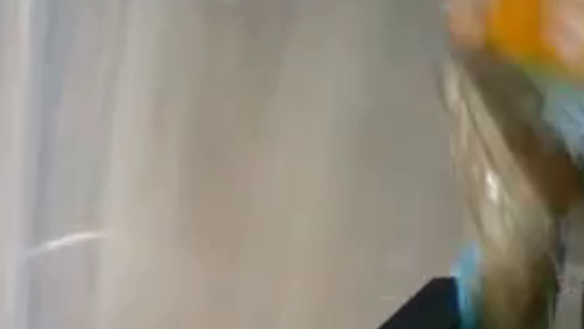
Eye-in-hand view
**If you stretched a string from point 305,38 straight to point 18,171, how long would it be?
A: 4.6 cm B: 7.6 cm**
B

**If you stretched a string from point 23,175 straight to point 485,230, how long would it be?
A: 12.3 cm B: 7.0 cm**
A

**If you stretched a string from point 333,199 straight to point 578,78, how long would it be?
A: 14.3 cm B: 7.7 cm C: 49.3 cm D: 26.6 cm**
B

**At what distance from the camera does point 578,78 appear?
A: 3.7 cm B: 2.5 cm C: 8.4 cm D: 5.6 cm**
C

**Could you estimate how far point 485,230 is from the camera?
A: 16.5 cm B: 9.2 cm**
B

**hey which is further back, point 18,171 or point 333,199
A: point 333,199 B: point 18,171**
B

